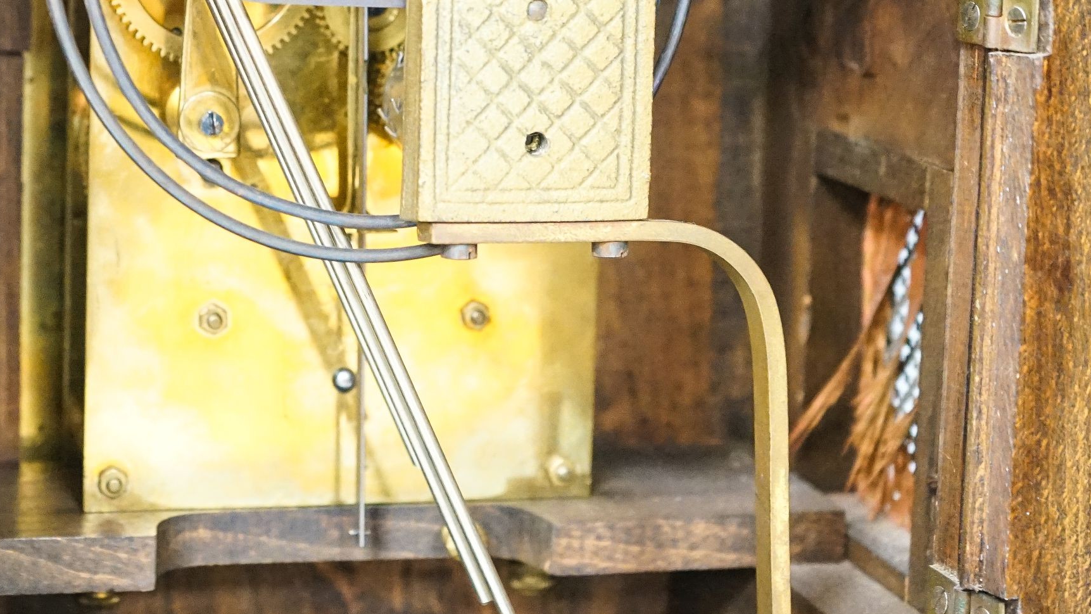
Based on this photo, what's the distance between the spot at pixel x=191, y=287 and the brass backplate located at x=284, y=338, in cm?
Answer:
2.5 cm
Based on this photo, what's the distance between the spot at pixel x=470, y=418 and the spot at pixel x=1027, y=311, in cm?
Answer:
15.2 cm
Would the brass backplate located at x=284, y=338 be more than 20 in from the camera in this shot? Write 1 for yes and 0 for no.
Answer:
1
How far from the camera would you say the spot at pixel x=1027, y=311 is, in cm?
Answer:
64.7 cm
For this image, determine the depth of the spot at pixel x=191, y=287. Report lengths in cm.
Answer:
74.1 cm
